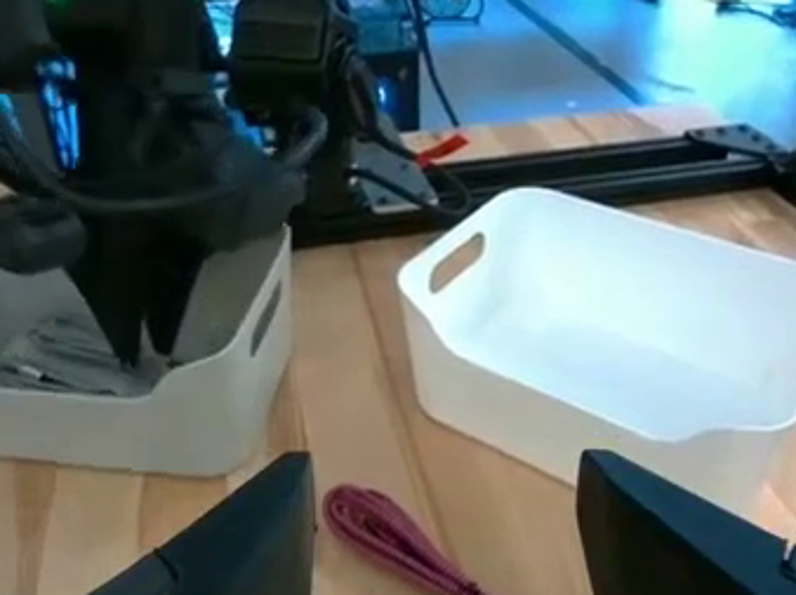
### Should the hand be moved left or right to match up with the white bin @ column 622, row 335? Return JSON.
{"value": "right"}

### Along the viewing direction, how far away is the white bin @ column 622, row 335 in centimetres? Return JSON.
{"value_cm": 45.7}

